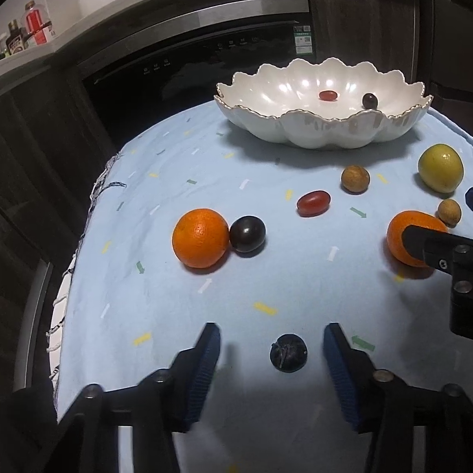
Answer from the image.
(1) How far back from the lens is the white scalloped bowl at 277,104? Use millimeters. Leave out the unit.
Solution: 339
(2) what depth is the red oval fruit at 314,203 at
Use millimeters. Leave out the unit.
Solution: 198
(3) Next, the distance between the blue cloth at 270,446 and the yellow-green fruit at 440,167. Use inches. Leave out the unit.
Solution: 9.8
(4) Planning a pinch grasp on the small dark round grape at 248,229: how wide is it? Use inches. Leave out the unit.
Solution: 1.0
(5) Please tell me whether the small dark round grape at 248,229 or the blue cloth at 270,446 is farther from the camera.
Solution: small dark round grape
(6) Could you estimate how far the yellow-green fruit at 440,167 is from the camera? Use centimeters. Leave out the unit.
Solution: 17.6
